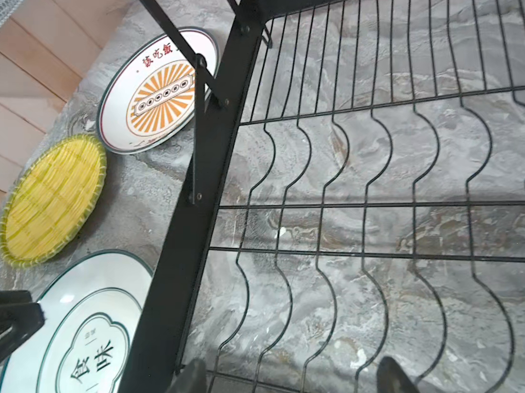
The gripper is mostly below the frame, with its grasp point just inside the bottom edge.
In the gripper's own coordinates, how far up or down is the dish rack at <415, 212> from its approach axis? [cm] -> Move 3.8 centimeters down.
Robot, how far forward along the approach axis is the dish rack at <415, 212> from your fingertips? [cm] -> Approximately 15.7 centimeters.
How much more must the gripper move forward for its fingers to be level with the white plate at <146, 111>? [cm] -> Around 38.4 centimeters to go.
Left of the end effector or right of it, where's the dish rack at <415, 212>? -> The dish rack at <415, 212>? right.
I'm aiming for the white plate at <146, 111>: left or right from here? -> left
